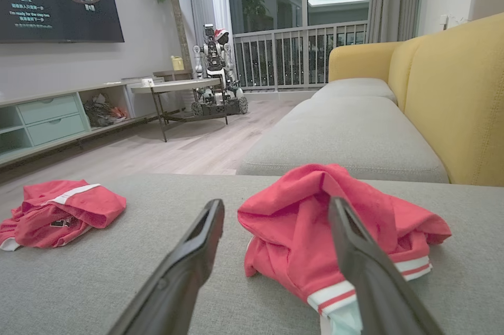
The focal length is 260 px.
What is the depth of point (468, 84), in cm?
58.6
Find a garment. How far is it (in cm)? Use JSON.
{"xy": [68, 206], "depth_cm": 37.0}
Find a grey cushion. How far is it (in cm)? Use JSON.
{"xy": [355, 132], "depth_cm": 80.0}
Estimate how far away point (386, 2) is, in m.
3.104
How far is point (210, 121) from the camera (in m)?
2.994
